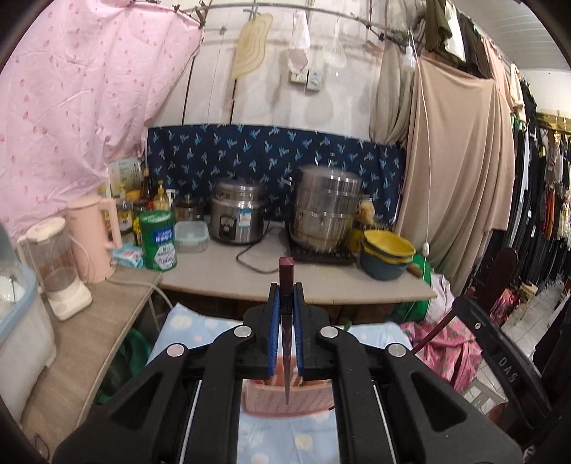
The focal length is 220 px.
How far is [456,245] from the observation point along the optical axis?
1.068 metres

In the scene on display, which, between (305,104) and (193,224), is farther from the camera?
(305,104)

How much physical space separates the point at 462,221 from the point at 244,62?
1.467 meters

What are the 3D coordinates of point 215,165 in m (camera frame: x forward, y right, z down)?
(1.063, -0.370, -0.346)

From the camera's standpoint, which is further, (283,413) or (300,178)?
(300,178)

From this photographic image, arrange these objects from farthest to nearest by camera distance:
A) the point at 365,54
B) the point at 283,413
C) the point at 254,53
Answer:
the point at 365,54, the point at 254,53, the point at 283,413

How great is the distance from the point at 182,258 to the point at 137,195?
458 mm

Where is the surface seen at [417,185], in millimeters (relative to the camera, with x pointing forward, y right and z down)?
(1022, 712, -253)

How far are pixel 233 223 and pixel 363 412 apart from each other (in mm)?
864

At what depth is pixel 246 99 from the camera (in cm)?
103.7

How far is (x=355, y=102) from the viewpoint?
1.091 m

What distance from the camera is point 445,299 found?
86.9 cm

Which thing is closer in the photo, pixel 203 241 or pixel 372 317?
pixel 203 241

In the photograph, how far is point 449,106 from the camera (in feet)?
2.724

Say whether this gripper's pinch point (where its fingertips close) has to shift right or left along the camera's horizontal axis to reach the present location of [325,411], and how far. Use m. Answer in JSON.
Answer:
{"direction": "right", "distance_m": 0.080}

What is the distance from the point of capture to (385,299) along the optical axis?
2.332ft

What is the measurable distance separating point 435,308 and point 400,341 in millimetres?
474

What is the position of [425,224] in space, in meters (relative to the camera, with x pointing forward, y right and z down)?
(1.086, 0.807, -0.042)

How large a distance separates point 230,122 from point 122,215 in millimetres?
735

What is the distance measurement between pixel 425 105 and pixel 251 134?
3.052ft

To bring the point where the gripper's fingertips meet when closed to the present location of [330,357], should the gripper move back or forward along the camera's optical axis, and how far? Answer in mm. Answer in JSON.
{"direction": "back", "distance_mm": 65}

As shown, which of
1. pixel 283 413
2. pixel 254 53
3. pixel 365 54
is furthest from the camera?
pixel 365 54

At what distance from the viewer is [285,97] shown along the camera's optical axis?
105.2cm

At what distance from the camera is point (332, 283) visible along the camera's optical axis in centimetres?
76.7

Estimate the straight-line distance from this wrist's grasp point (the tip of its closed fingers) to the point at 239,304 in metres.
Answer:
0.644

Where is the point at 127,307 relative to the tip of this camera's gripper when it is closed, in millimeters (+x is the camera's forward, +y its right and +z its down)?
(307, -412, 163)

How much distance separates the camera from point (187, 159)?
3.410 feet
